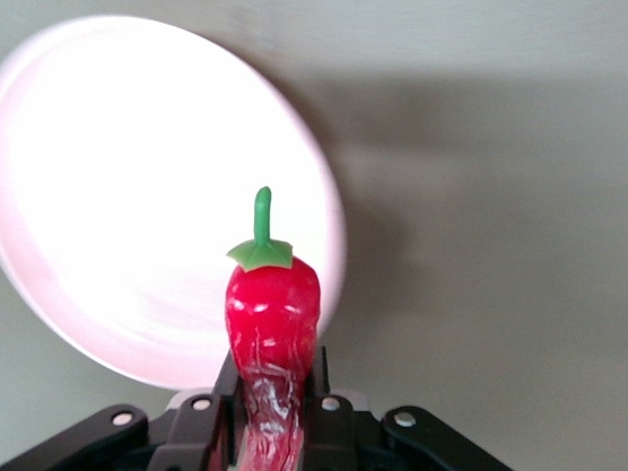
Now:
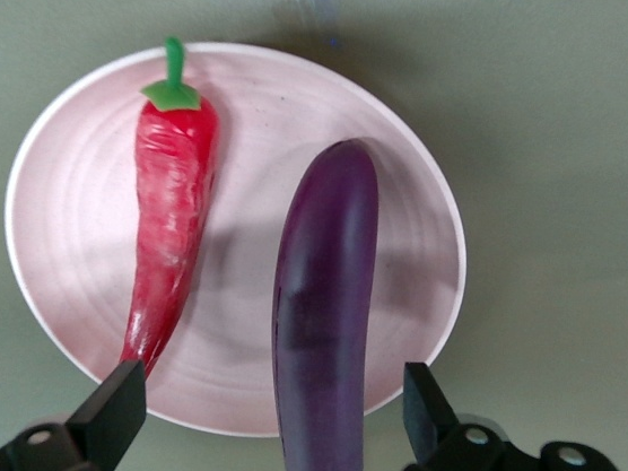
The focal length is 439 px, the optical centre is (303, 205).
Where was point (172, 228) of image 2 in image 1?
moved
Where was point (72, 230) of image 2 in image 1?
[24, 146]
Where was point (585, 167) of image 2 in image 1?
[460, 212]
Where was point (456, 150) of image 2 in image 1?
[352, 166]
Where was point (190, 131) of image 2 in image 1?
moved
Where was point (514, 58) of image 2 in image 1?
[411, 98]
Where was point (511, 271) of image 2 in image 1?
[384, 291]
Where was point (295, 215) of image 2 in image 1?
moved
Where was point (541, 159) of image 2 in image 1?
[423, 194]
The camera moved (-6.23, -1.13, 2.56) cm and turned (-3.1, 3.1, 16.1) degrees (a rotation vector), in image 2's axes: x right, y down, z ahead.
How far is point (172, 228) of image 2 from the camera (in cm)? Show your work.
In image 1: it moved, so can't triangulate
Depth by eye ≈ 19.2 cm
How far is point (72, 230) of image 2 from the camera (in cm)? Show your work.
In image 1: (24, 146)
Lens distortion: small
With the camera's turn undone = (24, 146) rotated by (3.1, -3.1, -16.1) degrees = (-21, 206)
Parallax in x = -21 − 72 = -93 px
Pixels from centre = -21 − 303 = -324 px
Depth = (focal length × move right − pixels from centre × move ahead) ÷ parallax = (439 × (-6.23) − (-324) × 2.56) ÷ (-93) = (-2734.97 − (-829.44)) ÷ (-93) = -1905.53 ÷ (-93) = 20.5 cm
